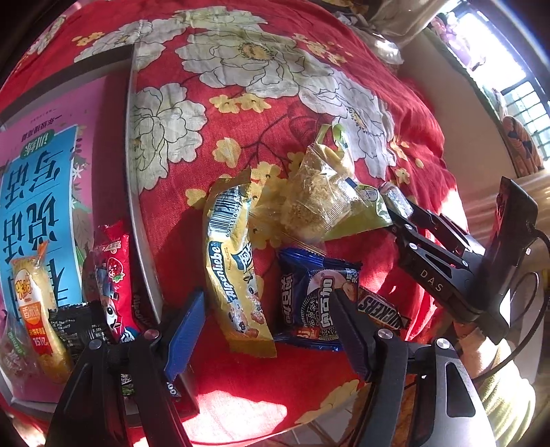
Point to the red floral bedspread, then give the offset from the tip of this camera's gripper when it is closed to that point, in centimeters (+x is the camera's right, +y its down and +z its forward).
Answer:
(275, 113), offset (0.4, -13.5, 2.4)

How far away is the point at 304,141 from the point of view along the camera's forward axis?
15.9 cm

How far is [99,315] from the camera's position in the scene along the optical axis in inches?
3.37

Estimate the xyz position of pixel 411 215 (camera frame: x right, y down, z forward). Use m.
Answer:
(0.148, -0.021, 0.187)

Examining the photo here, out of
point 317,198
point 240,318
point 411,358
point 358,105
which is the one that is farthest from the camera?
point 358,105

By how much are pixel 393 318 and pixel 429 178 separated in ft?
0.688

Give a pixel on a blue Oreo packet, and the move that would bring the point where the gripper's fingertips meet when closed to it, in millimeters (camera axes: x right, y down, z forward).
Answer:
(316, 299), offset (30, 7, 2)

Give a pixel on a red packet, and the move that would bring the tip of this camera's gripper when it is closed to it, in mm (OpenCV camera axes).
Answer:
(113, 275), offset (-79, -15, -46)

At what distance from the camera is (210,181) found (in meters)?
0.137

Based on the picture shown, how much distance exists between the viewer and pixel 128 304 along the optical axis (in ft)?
0.289

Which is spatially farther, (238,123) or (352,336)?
(238,123)

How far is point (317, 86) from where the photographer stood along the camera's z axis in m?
0.171

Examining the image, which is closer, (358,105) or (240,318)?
(240,318)

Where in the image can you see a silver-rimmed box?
(130, 138)

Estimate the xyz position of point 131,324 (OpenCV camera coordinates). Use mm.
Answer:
(-73, 47, 87)

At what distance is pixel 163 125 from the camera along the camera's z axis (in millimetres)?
133

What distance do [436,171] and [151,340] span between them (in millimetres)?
378

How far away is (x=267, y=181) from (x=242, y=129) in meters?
0.046

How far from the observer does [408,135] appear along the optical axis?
24.5 cm

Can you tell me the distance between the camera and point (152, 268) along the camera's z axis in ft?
0.378

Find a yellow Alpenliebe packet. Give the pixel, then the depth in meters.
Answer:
(233, 268), 0.119 meters

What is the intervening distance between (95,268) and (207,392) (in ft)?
0.355
